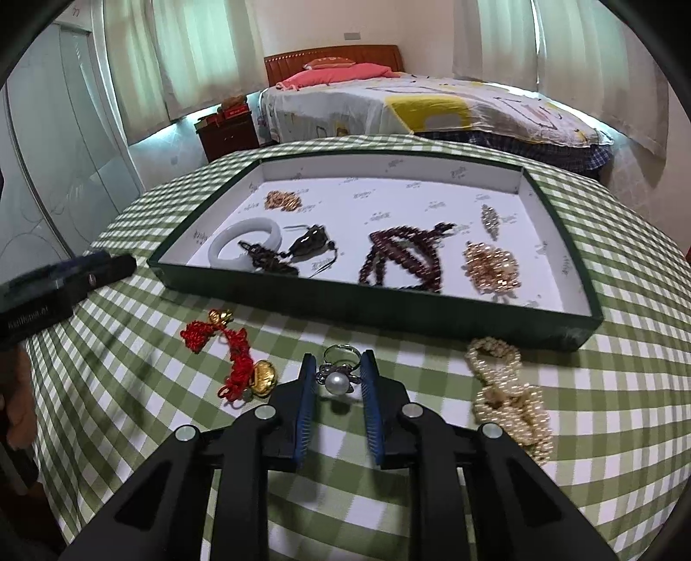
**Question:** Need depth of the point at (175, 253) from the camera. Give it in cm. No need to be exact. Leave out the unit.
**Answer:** 21

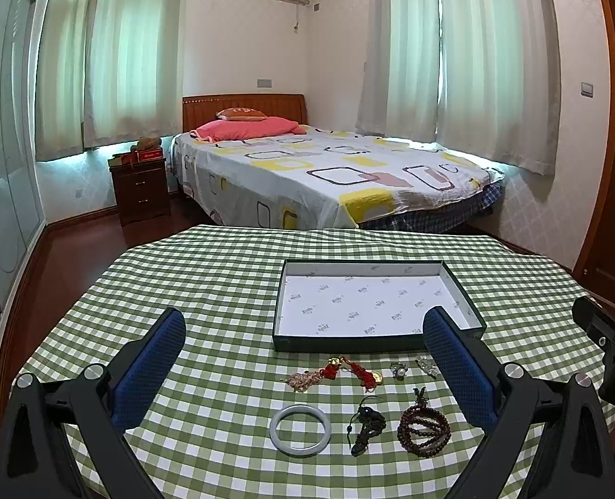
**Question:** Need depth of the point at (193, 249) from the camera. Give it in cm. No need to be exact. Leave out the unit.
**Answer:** 66

